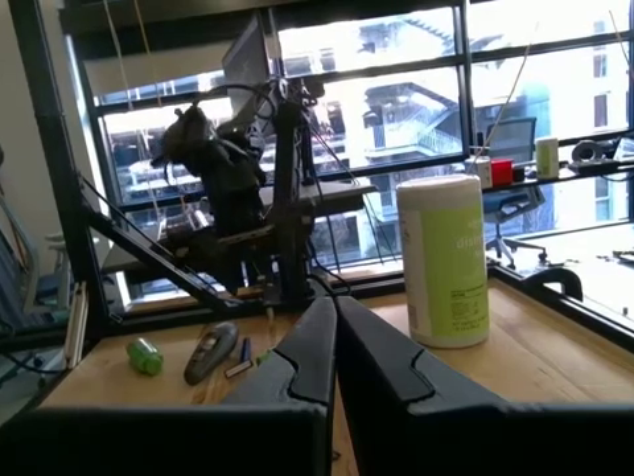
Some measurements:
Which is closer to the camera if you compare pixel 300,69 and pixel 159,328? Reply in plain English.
Pixel 159,328, it seems.
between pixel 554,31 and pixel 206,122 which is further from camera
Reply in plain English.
Pixel 554,31 is more distant.
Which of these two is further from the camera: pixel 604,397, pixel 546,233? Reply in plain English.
I'd go with pixel 546,233.
